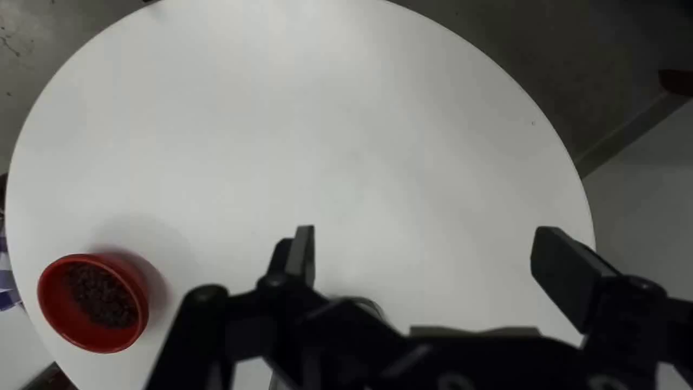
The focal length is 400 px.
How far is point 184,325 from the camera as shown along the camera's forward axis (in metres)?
0.10

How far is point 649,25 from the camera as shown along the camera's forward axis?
4.113 ft

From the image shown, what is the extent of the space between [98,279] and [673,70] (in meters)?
1.65

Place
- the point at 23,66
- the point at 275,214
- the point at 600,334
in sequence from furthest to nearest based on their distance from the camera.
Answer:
the point at 23,66 → the point at 275,214 → the point at 600,334

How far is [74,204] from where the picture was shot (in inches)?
23.36

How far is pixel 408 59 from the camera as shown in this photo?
1.576 feet

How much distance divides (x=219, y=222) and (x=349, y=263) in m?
0.20

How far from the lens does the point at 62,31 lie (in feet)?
4.37

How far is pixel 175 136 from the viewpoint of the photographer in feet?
1.77

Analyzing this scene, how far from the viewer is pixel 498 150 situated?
20.17 inches

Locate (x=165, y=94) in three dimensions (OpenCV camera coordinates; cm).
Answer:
(-24.0, -13.4, 52.0)

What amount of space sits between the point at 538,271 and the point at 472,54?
38.1 cm

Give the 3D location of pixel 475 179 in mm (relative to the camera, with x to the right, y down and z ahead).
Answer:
(169, -24, 529)

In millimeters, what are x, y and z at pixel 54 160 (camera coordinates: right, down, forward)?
(-419, -52, 568)

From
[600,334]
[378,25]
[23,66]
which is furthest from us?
[23,66]

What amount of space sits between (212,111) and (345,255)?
27.4 cm

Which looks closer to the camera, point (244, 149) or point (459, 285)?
point (244, 149)

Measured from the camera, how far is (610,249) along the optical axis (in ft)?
3.18

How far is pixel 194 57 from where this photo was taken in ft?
1.64

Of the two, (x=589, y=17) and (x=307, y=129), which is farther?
(x=589, y=17)

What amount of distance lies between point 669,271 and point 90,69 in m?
1.07

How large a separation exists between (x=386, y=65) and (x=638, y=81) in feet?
4.08
